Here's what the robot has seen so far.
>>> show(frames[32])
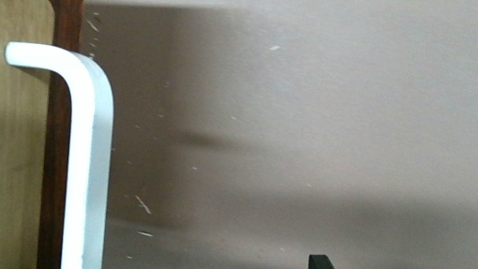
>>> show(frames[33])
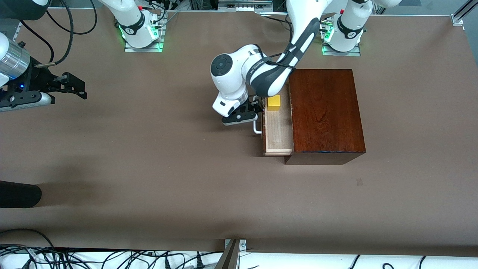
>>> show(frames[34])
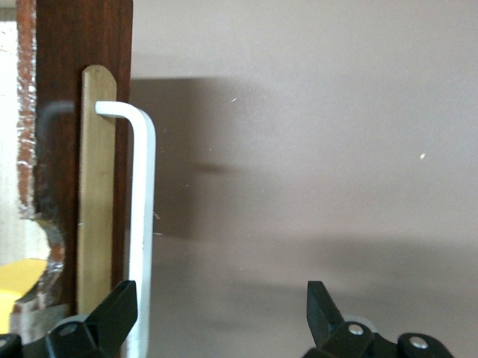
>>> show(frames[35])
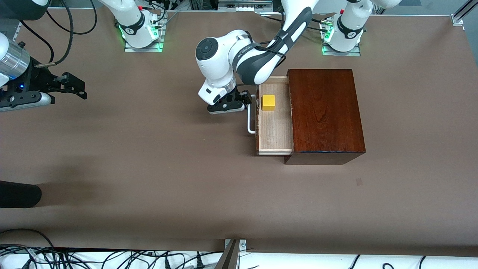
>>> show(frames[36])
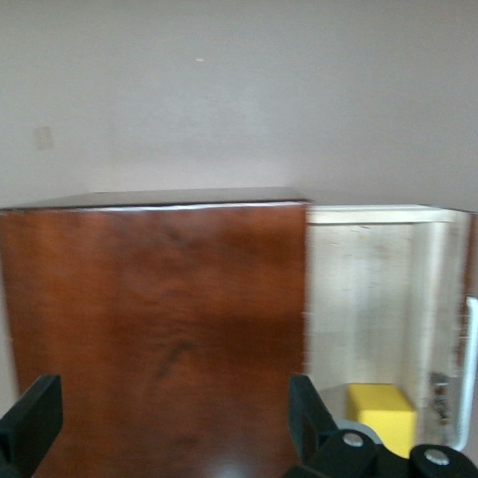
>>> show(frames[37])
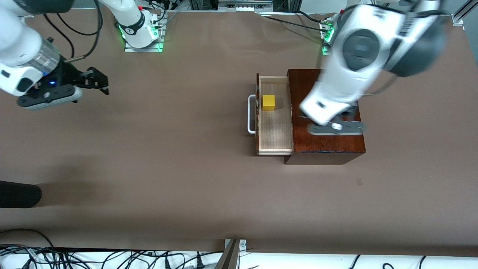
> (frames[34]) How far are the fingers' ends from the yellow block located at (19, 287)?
11.8 centimeters
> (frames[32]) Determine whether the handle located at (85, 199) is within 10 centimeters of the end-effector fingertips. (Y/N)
Y
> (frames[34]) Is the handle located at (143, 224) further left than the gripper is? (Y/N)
Y
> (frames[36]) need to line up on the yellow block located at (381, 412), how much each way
Right by 17.7 centimeters; down by 11.0 centimeters
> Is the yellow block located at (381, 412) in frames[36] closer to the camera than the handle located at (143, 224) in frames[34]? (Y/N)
N
